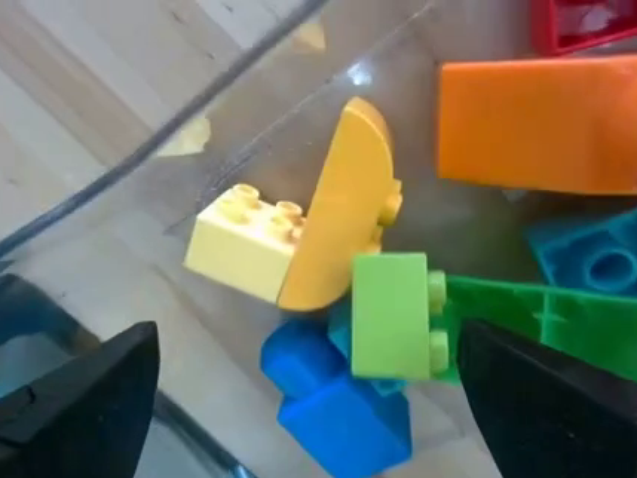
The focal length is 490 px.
1. Can you confirm the green brick at (392, 315) lies to the right of the end effector?
[1] Yes [2] No
1
2. Would the gripper still be short of the blue brick at (337, 400) after advancing 3.1 centimetres in the direction it points?
[1] Yes [2] No
1
3. distance left right from fingers to the blue brick at (337, 400) in centimeters?
1.1 centimetres right
4. How far must the end effector move forward until its tips are level with the green brick at (392, 315) in centimeters?
1.5 centimetres
5. Quick one: in the hand's frame, is the blue brick at (337, 400) up or down from the tool line, and how far?
[1] 4.5 centimetres down [2] 4.5 centimetres up
1
